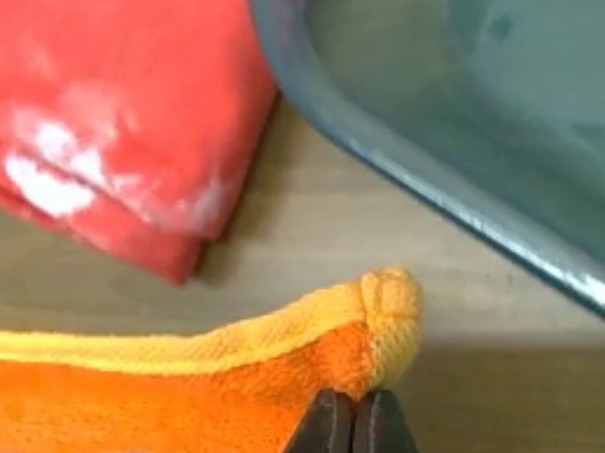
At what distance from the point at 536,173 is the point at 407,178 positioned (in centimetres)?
8.4

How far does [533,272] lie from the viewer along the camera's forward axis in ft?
0.800

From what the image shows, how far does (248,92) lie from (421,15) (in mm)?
73

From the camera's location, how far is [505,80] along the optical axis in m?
0.340

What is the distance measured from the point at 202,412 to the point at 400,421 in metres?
0.048

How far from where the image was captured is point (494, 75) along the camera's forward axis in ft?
1.124

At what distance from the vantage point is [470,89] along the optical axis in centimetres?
34.7

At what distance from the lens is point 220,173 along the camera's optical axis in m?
0.366

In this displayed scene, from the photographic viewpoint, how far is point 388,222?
360mm

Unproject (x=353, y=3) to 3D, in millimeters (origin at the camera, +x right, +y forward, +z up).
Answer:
(21, 375, 89)

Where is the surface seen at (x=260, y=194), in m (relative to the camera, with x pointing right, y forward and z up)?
(-0.017, 0.391, 0.013)

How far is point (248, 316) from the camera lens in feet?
1.276

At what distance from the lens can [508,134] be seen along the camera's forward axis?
337mm

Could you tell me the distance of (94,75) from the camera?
1.321ft

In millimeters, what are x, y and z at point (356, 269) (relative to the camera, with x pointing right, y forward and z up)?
(22, 365, -17)

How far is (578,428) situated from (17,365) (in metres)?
0.211
